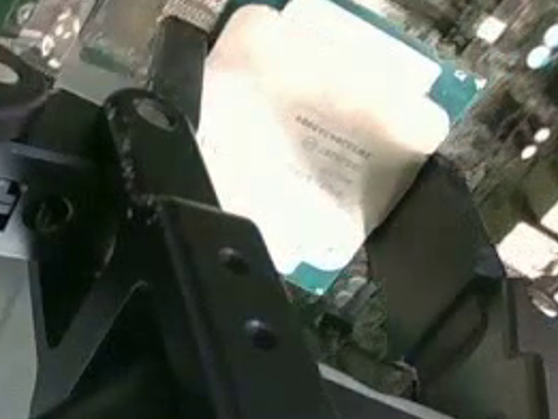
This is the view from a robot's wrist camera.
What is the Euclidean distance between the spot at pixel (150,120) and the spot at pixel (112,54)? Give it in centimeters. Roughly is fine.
20
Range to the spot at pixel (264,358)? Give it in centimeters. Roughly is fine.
8
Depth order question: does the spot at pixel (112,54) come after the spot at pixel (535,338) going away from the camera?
Yep.
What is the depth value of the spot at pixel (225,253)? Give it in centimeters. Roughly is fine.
9
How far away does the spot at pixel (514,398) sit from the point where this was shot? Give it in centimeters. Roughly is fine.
10
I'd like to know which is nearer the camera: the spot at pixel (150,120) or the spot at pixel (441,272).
spot at pixel (150,120)
